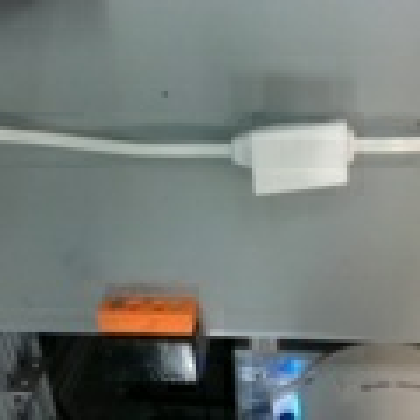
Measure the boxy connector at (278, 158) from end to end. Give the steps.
True span ≈ 5.5 cm
Opposite edges: (236, 163), (351, 150)
Span in the image = √((351 - 236)² + (163 - 150)²) = 116 px
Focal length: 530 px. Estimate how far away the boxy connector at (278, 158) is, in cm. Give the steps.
Distance from the camera = focal length · true span / span in the image = 530 · 5.5 / 116 = 25.1 cm
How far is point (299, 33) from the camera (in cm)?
24.1
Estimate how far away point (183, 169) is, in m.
0.28
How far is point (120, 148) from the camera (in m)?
0.27
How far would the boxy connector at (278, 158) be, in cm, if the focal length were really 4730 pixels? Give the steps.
Distance from the camera = focal length · true span / span in the image = 4730 · 5.5 / 116 = 224.3 cm
